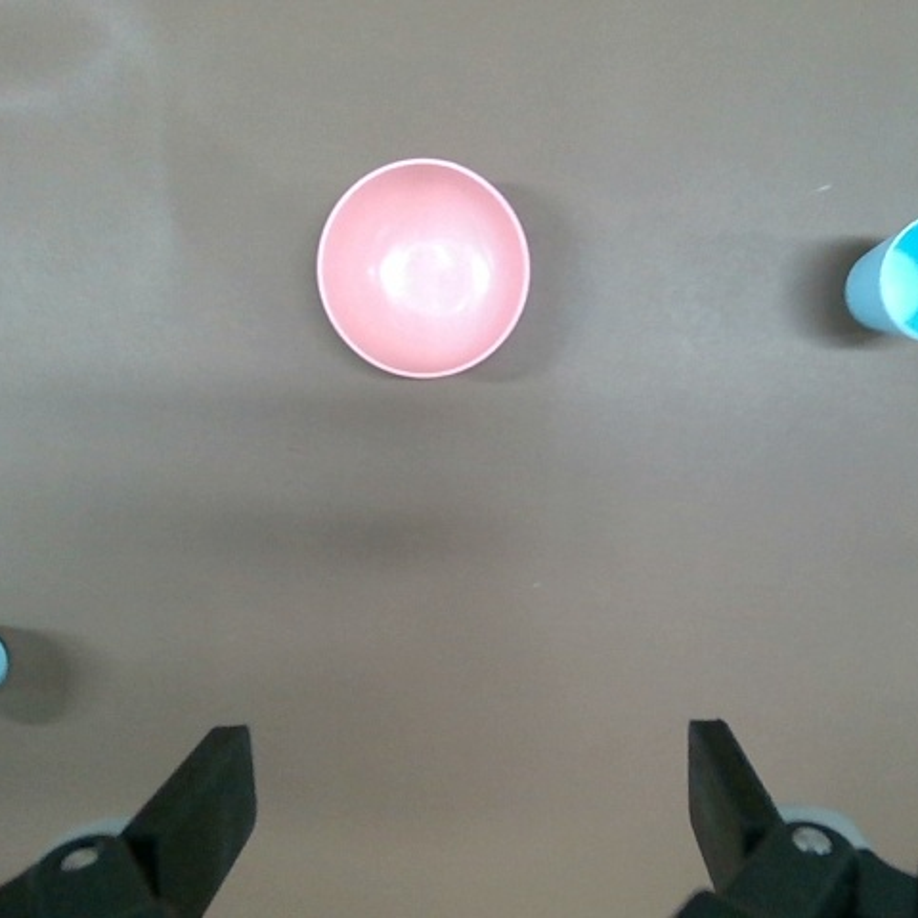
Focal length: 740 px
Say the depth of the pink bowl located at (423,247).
49.7 centimeters.
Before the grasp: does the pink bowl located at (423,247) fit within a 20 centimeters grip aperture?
Yes.
